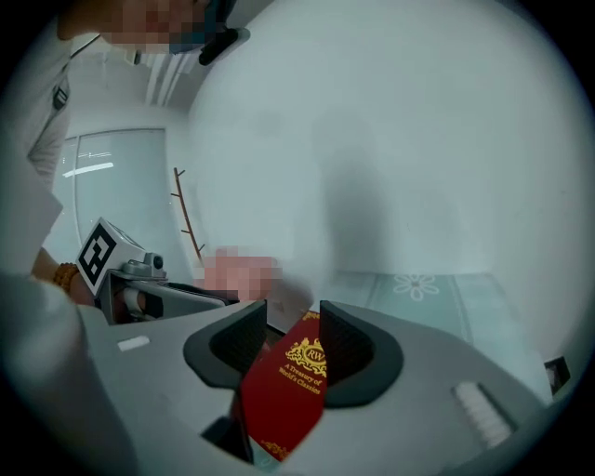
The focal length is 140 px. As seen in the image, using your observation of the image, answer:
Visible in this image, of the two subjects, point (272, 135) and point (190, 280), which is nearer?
point (272, 135)

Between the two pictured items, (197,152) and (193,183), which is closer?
(197,152)

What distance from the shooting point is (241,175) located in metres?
0.84

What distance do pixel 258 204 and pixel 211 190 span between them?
69.7cm

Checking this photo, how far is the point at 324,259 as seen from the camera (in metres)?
0.64

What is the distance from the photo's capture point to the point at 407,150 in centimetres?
33.4

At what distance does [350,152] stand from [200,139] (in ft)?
4.93

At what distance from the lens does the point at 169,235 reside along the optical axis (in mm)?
1282

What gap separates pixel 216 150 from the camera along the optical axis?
0.96 meters

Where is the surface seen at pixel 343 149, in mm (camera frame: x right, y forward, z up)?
(172, 455, 312)

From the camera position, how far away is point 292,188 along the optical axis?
63.7cm

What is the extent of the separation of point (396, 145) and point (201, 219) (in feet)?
6.04

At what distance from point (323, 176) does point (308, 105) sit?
320mm

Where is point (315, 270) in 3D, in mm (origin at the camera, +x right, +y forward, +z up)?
(95, 684, -177)

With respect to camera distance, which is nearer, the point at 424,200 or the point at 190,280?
the point at 424,200

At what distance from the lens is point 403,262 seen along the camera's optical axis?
0.43m

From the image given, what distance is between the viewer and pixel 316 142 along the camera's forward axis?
1.658 ft

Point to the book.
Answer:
[283, 395]
